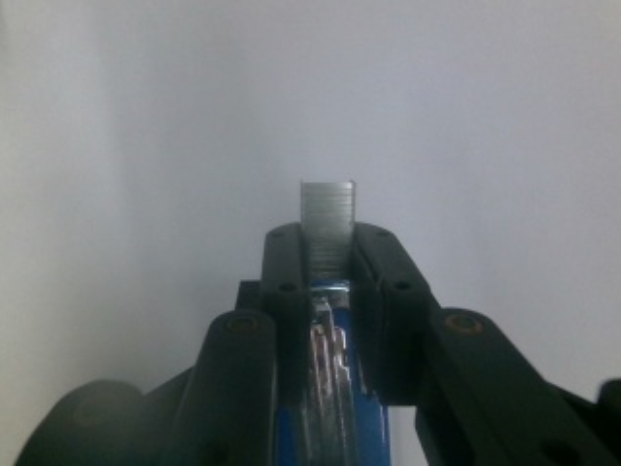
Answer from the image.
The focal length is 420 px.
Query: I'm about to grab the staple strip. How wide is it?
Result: ~11 mm.
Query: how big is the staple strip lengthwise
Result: ~23 mm.
